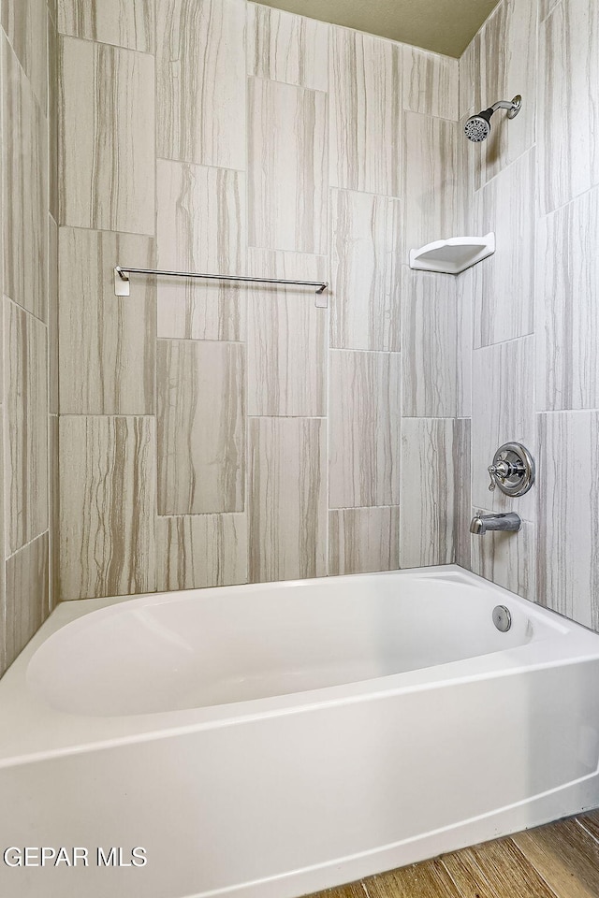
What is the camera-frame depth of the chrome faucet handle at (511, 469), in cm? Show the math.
Opposite edges: (512, 442), (512, 497)
True size parallel to the image plane ≈ 19.0 cm
Size in pixels = 497 - 442 = 55 px
Focal length ≈ 460 px
Distance from the camera = focal length × true size / size in pixels = 460 × 19.0 / 55 = 158.9 cm
